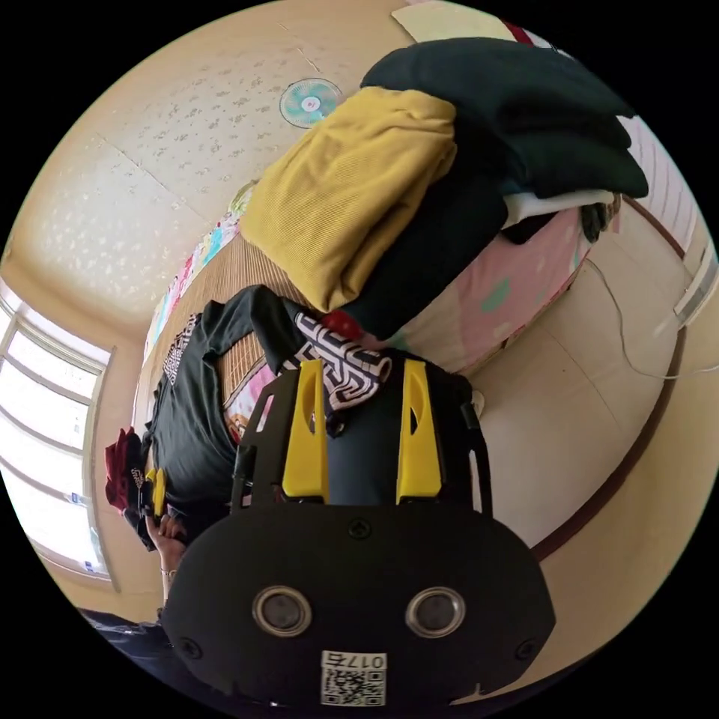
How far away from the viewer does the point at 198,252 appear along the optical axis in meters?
1.312

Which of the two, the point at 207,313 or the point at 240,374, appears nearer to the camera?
the point at 240,374

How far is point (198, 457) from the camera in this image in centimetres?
37.8

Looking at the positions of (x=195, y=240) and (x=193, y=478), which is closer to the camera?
(x=193, y=478)

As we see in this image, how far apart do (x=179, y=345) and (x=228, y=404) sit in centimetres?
51.3

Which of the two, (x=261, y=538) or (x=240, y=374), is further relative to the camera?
(x=240, y=374)

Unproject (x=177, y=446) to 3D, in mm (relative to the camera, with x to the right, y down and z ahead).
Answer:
(-489, 217, 413)

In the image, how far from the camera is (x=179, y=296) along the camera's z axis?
3.370 feet

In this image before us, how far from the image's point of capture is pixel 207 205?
3.829 ft

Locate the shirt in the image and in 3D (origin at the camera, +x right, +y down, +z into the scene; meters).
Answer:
(195, 404), at (-0.397, 0.092, 0.414)

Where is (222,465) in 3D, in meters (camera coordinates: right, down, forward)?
(-0.302, 0.218, 0.373)

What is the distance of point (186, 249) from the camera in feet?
4.440

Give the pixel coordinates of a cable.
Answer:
(621, 325)

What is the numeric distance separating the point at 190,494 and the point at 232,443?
330 mm

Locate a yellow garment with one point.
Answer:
[353, 188]

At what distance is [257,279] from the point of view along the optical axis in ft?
1.550

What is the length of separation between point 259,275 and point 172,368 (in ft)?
1.652

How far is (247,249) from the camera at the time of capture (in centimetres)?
63.1

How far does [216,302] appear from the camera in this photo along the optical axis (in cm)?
52.9

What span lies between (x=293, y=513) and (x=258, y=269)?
1.964 feet
